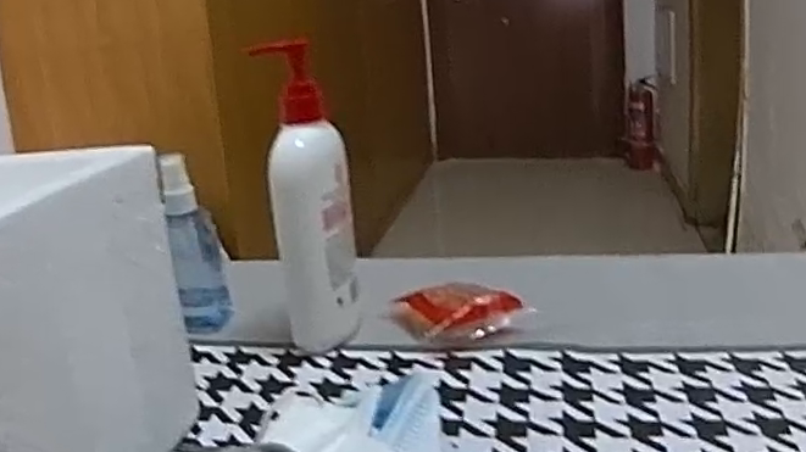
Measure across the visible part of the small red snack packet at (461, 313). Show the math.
True size ≈ 8.8 cm
Edges: (398, 320), (526, 306)
Size in pixels = √((526 − 398)² + (320 − 306)²) = 129 px
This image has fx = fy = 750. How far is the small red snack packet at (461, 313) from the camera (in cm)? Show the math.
Depth = focal length × true size / size in pixels = 750 × 8.8 / 129 = 51.2 cm
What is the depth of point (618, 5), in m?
3.61
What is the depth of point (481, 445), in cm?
37.9
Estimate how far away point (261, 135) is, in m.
1.80
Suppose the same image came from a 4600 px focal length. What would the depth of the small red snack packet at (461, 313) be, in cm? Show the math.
Depth = focal length × true size / size in pixels = 4600 × 8.8 / 129 = 313.8 cm
